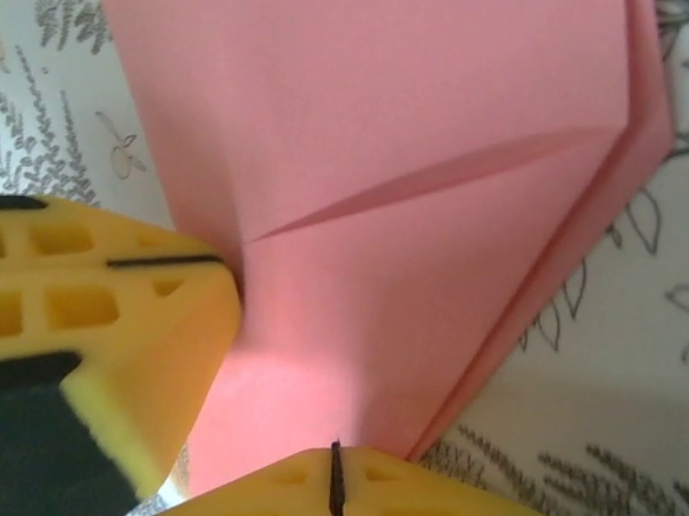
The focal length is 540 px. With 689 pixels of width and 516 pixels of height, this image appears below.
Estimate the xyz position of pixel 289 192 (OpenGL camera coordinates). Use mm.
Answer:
(-9, 11, -90)

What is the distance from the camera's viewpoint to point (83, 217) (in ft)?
0.327

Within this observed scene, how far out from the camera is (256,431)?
121 millimetres

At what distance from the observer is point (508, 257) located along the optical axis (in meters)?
0.066

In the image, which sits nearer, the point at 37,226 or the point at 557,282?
the point at 557,282

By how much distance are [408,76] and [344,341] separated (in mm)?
43

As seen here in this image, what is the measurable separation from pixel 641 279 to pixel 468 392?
0.029 metres

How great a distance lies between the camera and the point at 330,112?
0.258ft

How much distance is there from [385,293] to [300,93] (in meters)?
0.033

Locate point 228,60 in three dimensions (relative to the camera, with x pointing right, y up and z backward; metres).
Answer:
(-0.020, 0.033, -0.091)

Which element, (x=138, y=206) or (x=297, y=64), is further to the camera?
(x=138, y=206)

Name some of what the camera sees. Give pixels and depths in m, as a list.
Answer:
- pink paper (395, 101): 0.071 m

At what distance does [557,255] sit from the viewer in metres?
0.062

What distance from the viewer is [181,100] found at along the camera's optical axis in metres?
0.103

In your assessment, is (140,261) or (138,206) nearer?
(140,261)

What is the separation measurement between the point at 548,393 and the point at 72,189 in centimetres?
14.1

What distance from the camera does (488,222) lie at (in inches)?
2.63

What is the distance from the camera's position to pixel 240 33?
87mm
